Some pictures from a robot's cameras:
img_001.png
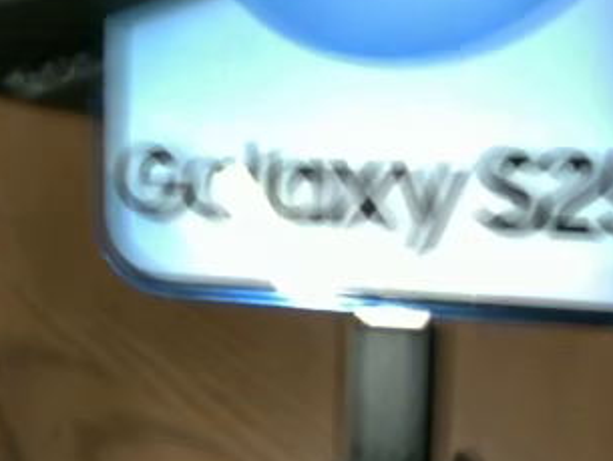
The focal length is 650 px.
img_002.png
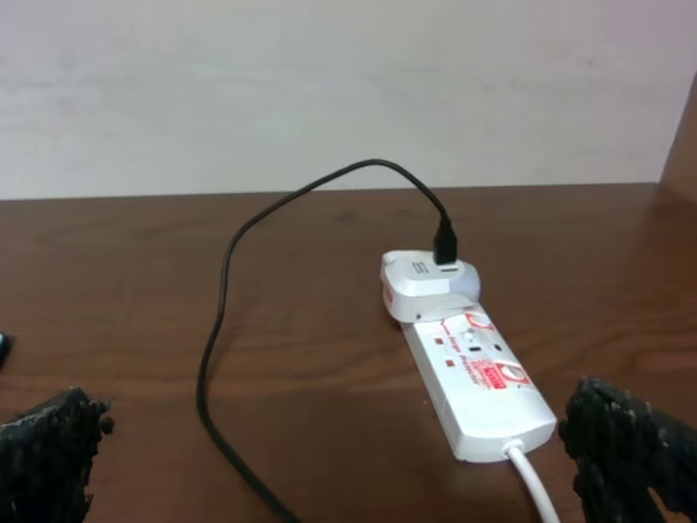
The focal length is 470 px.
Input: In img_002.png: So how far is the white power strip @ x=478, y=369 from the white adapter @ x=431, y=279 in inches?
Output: 2.8 inches
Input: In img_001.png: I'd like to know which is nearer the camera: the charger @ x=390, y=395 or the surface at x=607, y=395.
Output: the charger @ x=390, y=395
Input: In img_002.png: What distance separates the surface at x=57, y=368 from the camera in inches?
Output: 12.8 inches
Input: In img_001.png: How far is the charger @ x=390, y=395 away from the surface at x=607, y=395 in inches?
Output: 8.7 inches
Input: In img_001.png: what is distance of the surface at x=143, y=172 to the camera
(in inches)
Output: 3.2 inches
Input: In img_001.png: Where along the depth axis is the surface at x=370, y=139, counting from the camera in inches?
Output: 2.8 inches
